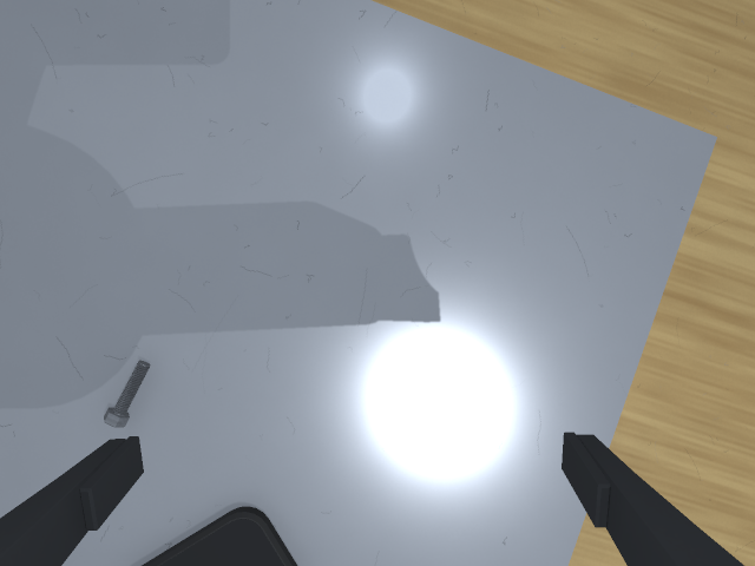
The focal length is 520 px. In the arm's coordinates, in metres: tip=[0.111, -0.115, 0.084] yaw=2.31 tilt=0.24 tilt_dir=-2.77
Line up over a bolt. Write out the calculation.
Bolt: at (126, 397)
Spot straight below the gripper: (348, 379)
Error right in the picture ≈ -0.085 m
Error up in the picture ≈ -0.004 m
Picture right, in the arm's axes = (cos(yaw), sin(yaw)) = (cos(2.31), sin(2.31)) = (-0.674, 0.739)
Picture up, in the arm's axes = (-sin(yaw), cos(yaw)) = (-0.739, -0.674)
Move = error right * picture right + error up * picture up = -0.085 * (-0.674, 0.739) + (-0.004) * (-0.739, -0.674) = (0.060, -0.060) m
Target = tip + move = (0.111, -0.115) + (0.060, -0.060) = (0.171, -0.175) m
Distance to move = sqrt(0.060^2 + (-0.060)^2) = 0.085 m
Already lined up (within 0.02 m)? 0.085 >= 0.02, so no
